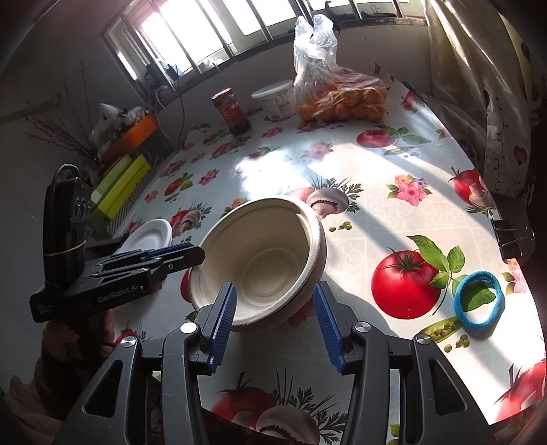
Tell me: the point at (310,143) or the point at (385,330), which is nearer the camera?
the point at (385,330)
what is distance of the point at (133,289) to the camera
roughly 123 millimeters
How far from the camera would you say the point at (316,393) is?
roughly 133 millimeters
